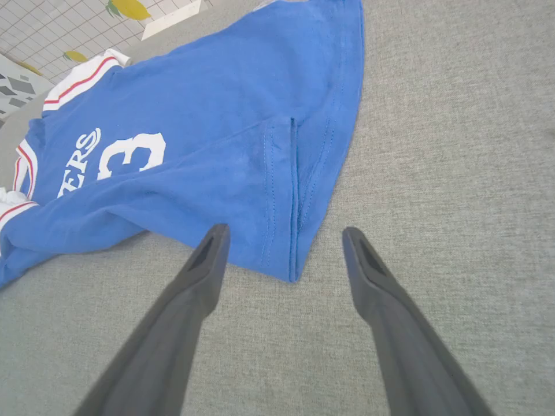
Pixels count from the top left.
Which of the spot at (549, 137) or the spot at (203, 249) is the shorter distance from the camera? Format: JSON
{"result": "spot at (203, 249)"}
Identify whichever of the spot at (185, 357) and the spot at (293, 385) lies farther from the camera. Format: JSON
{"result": "spot at (293, 385)"}
How do the spot at (340, 41) and the spot at (356, 346) compare, which is closer to the camera? Format: JSON
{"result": "spot at (356, 346)"}
Checking: how far is the spot at (232, 204) from my camera right now? I need it in meters. Format: JSON
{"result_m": 0.194}
Kindly provide the distance between the spot at (185, 357) and the spot at (549, 137). I need it in meters. Format: JSON
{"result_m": 0.192}
